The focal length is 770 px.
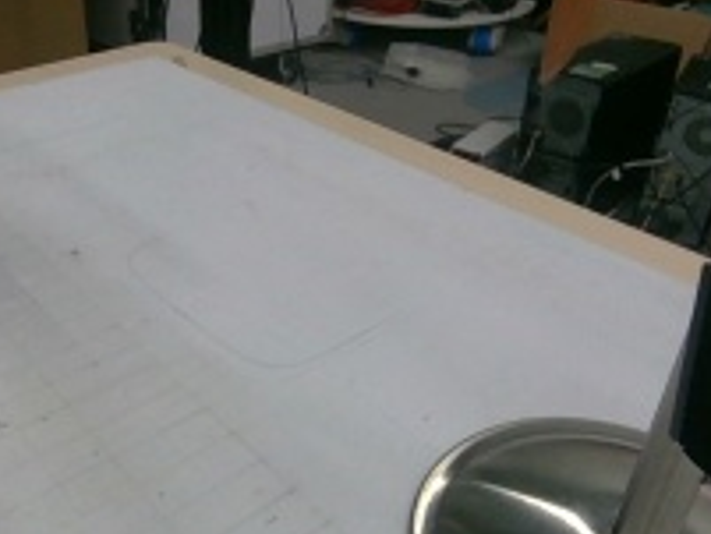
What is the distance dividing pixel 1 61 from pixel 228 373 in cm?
199.2

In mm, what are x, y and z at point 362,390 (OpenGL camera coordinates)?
(2, -55, -350)

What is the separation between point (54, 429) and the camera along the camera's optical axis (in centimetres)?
31.2

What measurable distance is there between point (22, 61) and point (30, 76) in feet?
5.061

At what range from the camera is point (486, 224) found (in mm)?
493

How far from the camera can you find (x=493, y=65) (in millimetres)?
2989

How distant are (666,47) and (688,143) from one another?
1.141 ft

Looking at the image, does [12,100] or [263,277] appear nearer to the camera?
[263,277]

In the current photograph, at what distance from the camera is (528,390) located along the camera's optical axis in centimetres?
36.1

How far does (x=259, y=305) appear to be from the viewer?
0.401 m

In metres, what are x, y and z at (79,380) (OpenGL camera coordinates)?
(-0.127, -0.052, -0.339)

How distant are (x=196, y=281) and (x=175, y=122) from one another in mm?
240

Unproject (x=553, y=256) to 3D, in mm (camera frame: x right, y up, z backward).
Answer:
(110, 6, -464)

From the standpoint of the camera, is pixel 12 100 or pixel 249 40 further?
pixel 249 40

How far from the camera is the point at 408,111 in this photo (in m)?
2.535

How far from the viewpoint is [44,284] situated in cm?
40.3

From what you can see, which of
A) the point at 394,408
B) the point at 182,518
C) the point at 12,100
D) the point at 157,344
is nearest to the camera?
the point at 182,518

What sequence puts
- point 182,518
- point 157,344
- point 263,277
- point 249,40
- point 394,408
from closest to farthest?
point 182,518
point 394,408
point 157,344
point 263,277
point 249,40

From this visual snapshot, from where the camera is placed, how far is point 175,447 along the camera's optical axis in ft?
1.016

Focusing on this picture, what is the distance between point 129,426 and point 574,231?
11.85 inches

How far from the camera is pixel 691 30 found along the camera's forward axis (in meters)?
2.459

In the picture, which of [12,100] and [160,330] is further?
[12,100]

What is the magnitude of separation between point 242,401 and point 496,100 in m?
2.439
